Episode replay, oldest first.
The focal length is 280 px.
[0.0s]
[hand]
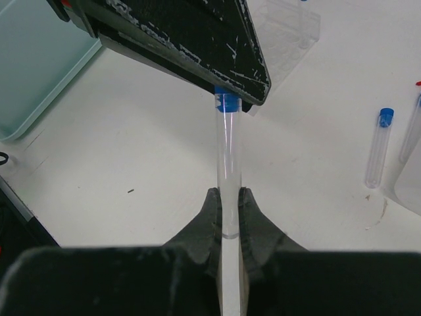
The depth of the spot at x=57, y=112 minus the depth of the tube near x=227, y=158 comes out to 27.8 centimeters.
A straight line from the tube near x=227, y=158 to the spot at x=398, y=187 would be 17.5 centimeters long.
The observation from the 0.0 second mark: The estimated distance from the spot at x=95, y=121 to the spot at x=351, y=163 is 32.0 centimeters.
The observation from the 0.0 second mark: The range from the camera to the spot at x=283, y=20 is 36.5 centimeters.
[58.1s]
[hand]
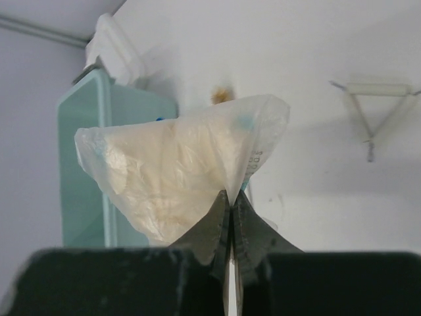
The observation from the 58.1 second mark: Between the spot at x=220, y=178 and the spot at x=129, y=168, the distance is 5.2 centimeters.
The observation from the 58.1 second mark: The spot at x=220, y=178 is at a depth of 13.9 centimeters.
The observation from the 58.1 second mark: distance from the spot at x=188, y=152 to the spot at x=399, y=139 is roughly 21.7 centimeters
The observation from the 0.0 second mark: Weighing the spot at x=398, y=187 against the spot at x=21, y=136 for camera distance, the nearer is the spot at x=398, y=187.
